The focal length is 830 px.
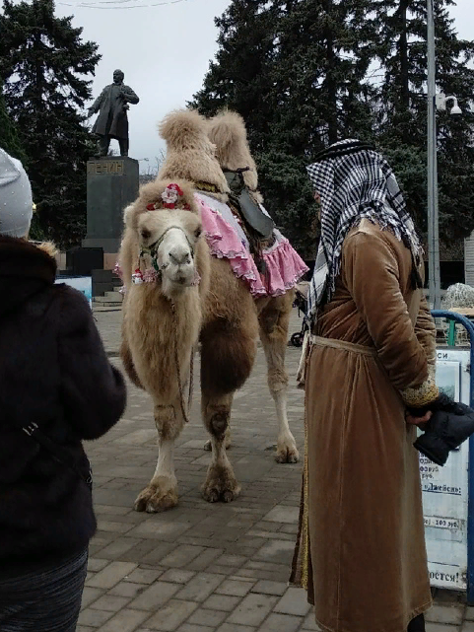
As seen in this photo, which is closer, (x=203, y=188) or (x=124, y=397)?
(x=124, y=397)

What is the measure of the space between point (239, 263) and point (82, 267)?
18781mm

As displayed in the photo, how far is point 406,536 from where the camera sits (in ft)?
10.1

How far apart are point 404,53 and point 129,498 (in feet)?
82.4

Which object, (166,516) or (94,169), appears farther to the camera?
(94,169)

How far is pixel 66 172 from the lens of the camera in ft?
107

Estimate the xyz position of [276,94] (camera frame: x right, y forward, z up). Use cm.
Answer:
(135, 2784, 761)

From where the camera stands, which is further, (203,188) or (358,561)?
(203,188)

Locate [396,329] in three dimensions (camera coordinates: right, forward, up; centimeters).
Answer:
(54, 279, -4)

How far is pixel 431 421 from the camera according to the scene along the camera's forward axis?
2.91 meters

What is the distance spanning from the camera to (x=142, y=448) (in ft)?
24.7

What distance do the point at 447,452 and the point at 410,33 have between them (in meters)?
27.3

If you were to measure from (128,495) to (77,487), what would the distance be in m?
4.05

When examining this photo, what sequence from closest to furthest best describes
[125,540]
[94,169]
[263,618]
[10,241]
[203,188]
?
[10,241], [263,618], [125,540], [203,188], [94,169]

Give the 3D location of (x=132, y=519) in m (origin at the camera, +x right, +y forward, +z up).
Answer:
(-0.68, 5.53, -1.31)

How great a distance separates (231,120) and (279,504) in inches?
138

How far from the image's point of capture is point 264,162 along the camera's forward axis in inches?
1048

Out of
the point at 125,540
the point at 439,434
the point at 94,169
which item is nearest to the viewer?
the point at 439,434

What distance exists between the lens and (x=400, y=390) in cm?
292

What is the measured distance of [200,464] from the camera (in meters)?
7.04

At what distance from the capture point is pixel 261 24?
1151 inches

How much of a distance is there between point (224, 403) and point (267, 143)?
2306 centimetres

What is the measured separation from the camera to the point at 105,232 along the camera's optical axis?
968 inches
